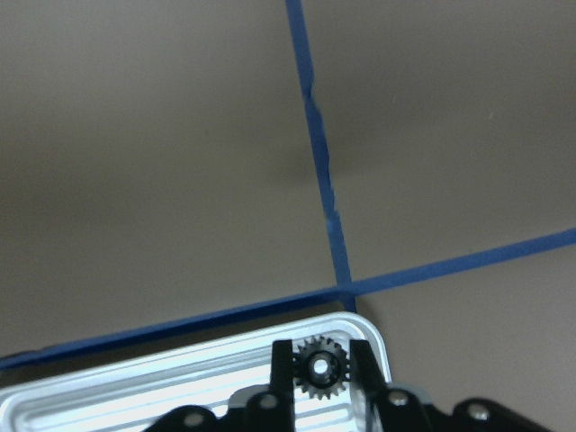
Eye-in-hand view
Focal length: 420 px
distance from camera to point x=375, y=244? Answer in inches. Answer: 11.7 inches, roughly.
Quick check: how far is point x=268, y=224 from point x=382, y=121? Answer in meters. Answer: Around 0.108 meters.
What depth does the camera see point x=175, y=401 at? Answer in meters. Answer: Depth: 0.283 meters.
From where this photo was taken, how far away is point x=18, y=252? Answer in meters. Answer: 0.286 meters, roughly.
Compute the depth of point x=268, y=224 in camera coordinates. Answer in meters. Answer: Around 0.294 meters.
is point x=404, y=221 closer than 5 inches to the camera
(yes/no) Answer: No.
